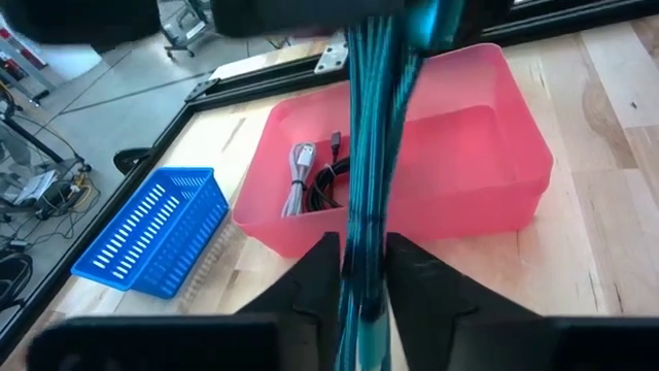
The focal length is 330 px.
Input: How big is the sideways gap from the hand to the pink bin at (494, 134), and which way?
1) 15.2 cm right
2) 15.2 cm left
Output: 1) 15.2 cm right
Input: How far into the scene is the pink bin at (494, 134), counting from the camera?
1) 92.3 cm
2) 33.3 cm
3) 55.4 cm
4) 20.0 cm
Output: 2) 33.3 cm
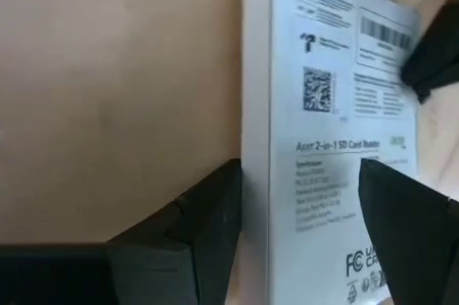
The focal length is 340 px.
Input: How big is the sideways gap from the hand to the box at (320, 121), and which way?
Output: 0.3 cm right
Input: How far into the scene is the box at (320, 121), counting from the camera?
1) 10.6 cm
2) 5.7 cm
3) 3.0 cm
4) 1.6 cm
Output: 1) 10.6 cm
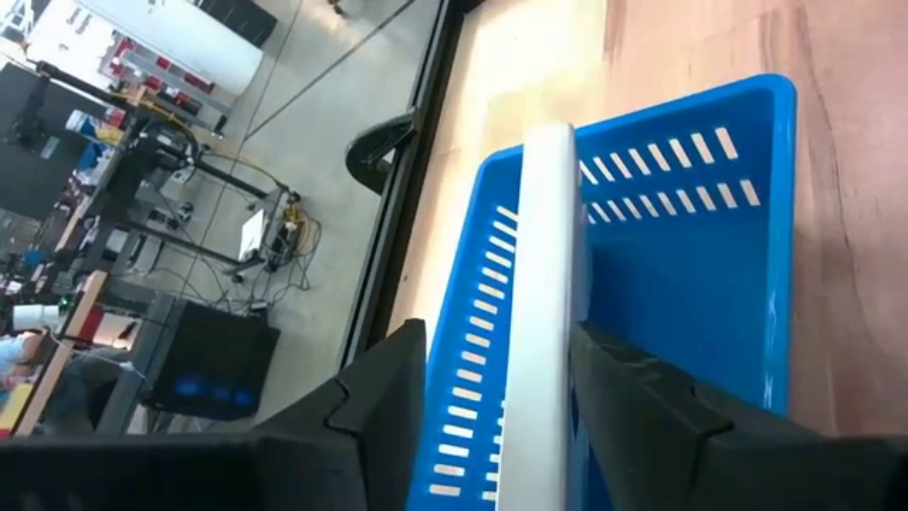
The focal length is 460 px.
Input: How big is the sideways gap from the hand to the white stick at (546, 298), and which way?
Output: 1.2 cm right
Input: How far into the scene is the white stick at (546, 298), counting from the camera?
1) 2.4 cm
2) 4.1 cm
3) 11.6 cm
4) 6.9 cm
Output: 3) 11.6 cm
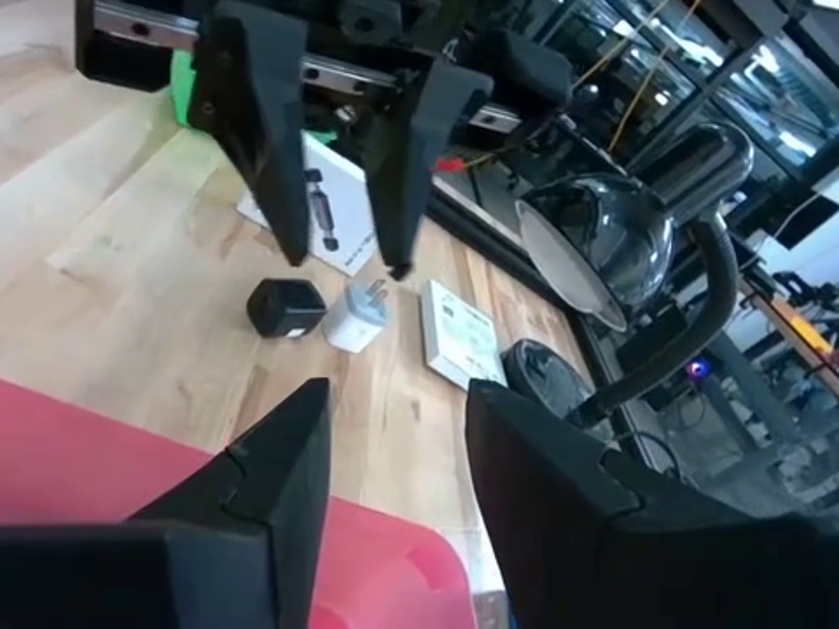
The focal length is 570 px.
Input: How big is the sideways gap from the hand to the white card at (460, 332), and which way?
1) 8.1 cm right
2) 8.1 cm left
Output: 1) 8.1 cm right
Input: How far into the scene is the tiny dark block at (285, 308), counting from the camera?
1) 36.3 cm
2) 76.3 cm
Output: 1) 36.3 cm
